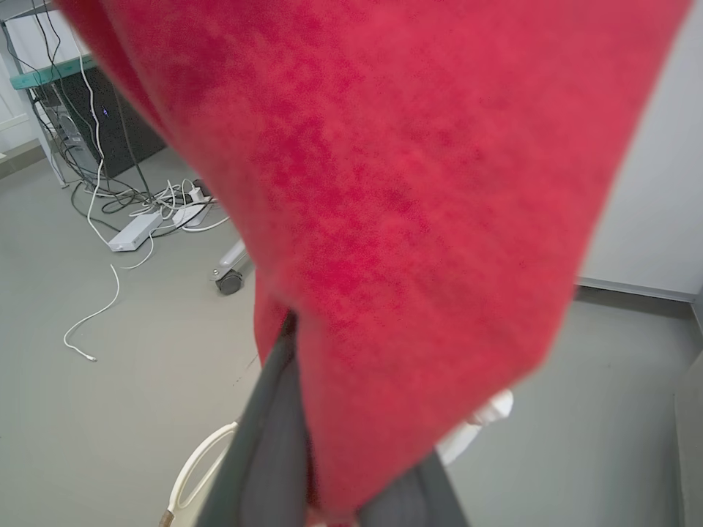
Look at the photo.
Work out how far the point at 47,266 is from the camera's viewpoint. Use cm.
approx. 111.4 cm
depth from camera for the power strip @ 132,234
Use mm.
approx. 1152 mm
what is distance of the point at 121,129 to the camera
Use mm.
approx. 1606 mm
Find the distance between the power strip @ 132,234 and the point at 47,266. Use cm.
approx. 30.0 cm
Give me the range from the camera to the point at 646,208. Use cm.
approx. 55.7 cm
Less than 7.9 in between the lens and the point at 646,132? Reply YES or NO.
NO
